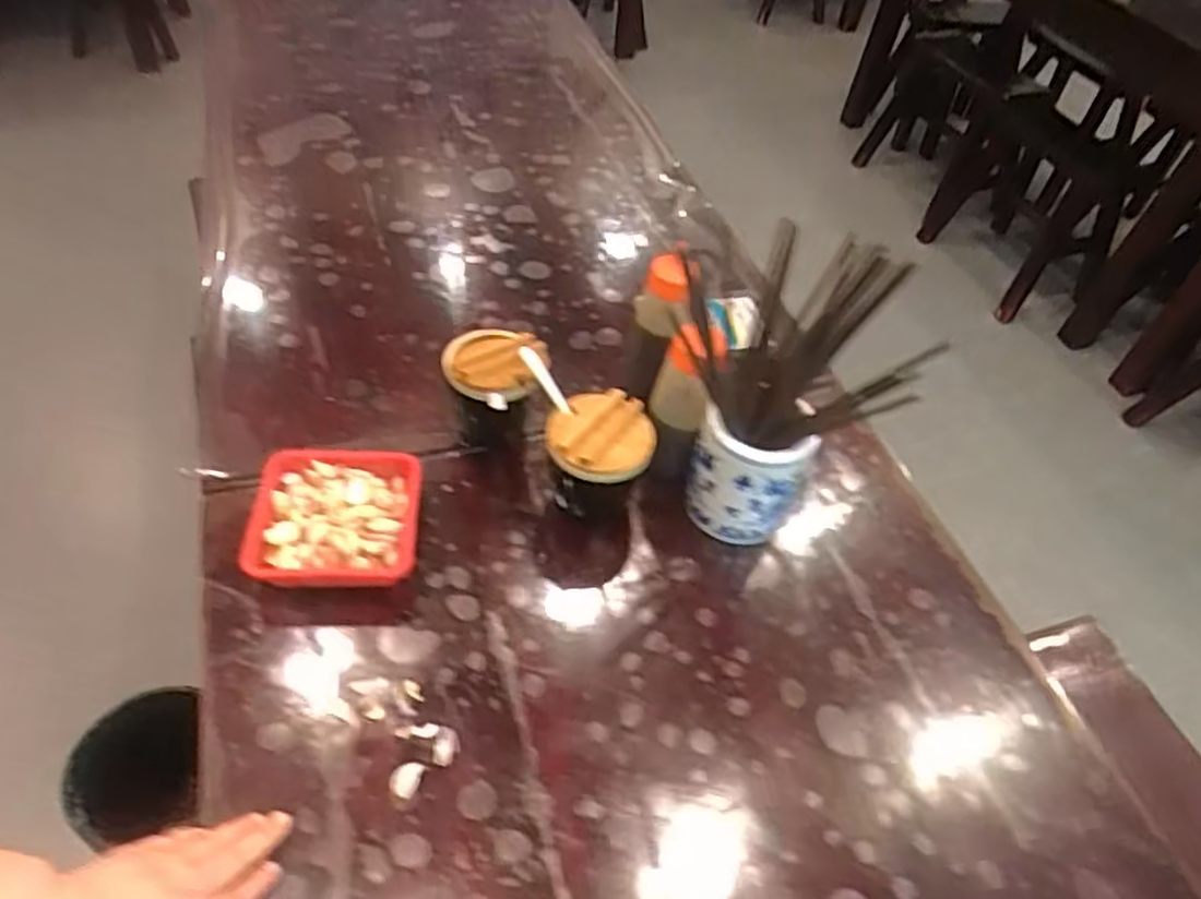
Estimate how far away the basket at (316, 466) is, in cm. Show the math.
Endpoints: (246, 523), (418, 522)
True span ≈ 14.8 cm
Span in the image = √((418 - 246)² + (523 - 522)²) = 172 px
Focal length ≈ 810 px
Distance = focal length · true span / span in the image = 810 · 14.8 / 172 = 69.7 cm
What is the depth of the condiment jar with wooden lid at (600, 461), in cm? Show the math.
Endpoints: (603, 391), (603, 518)
True span ≈ 11.7 cm
Span in the image = 518 - 391 = 127 px
Distance = focal length · true span / span in the image = 810 · 11.7 / 127 = 74.6 cm
